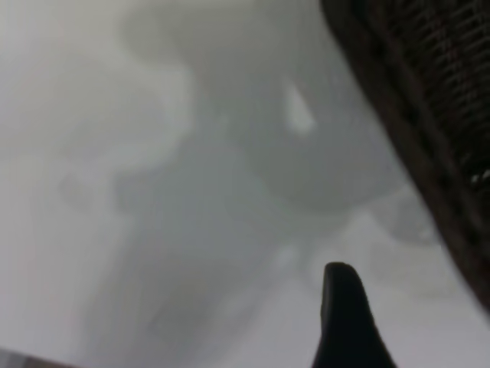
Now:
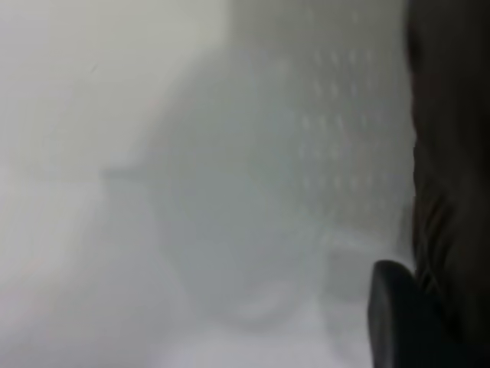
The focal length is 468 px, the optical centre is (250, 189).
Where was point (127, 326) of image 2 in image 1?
[209, 220]
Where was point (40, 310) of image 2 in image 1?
[145, 211]
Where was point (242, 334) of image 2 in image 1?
[294, 221]
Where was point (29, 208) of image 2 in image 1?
[138, 131]
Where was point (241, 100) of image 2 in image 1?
[281, 37]
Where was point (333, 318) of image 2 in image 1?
[361, 203]
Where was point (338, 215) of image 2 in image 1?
[356, 118]
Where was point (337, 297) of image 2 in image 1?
[363, 185]
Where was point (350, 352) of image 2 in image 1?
[377, 230]
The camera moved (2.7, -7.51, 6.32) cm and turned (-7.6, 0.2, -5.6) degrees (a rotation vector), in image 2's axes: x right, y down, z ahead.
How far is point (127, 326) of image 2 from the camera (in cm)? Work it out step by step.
Same point in image 1: (209, 220)
Lens distortion: small
Corrected for the turn = (209, 220) rotated by (7.6, -0.2, 5.6) degrees = (208, 154)
Parallax in y = 154 - 326 = -172 px
Pixels from centre = 154 - 189 = -35 px
Depth = (focal length * move down - pixels from centre * move ahead) / parallax = (468 * (-7.51) - (-35) * 6.32) / (-172) = (-3514.68 - (-221.2)) / (-172) = -3293.48 / (-172) = 19.1 cm
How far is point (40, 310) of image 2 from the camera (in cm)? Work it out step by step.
Same point in image 1: (145, 211)
Lens distortion: small
Corrected for the turn = (145, 211) rotated by (7.6, -0.2, 5.6) degrees = (144, 138)
Parallax in y = 138 - 310 = -172 px
Pixels from centre = 138 - 189 = -51 px
Depth = (focal length * move down - pixels from centre * move ahead) / parallax = (468 * (-7.51) - (-51) * 6.32) / (-172) = (-3514.68 - (-322.32)) / (-172) = -3192.36 / (-172) = 18.6 cm
